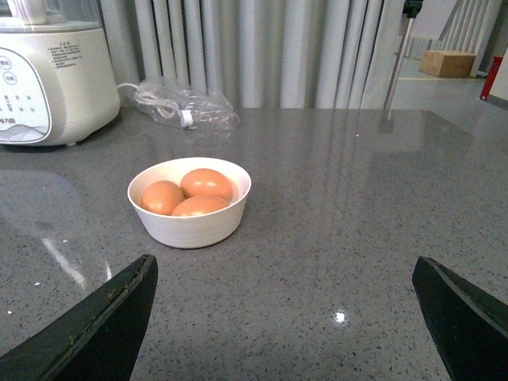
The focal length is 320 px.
Along the approach direction, how far is the bowl seen at [193, 232] past the fingertips?
The bowl seen at [193, 232] is 143 mm ahead.

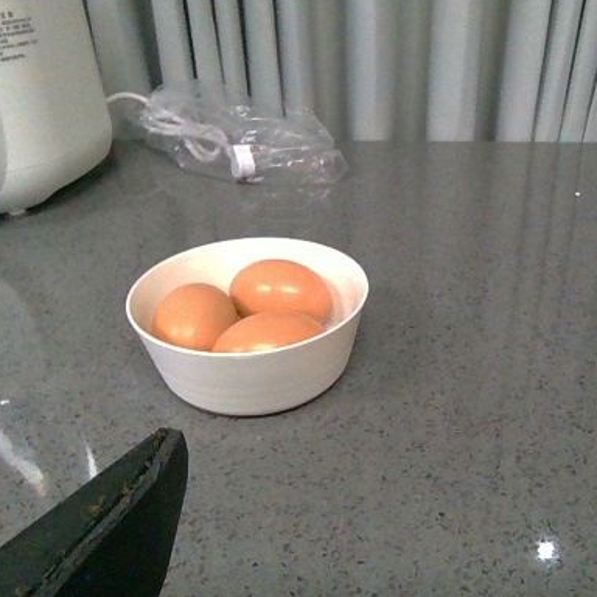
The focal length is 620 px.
Along the approach direction, how far is the top egg seen at [271, 283] past the fingertips?
The top egg seen at [271, 283] is 216 mm ahead.

